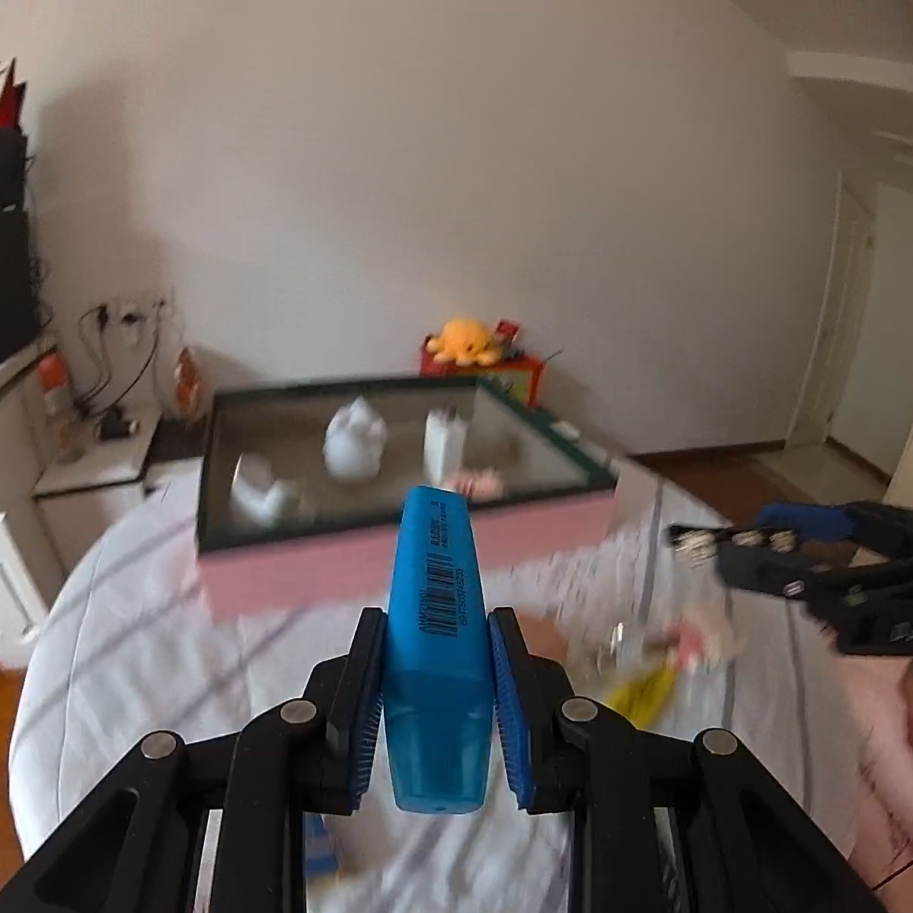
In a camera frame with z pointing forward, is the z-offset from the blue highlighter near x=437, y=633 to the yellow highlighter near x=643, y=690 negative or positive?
positive
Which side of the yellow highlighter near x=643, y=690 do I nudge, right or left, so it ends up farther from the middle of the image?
left
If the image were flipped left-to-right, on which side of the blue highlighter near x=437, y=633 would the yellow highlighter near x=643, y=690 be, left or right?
left
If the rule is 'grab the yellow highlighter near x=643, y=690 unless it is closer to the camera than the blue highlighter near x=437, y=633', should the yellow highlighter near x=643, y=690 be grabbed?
yes
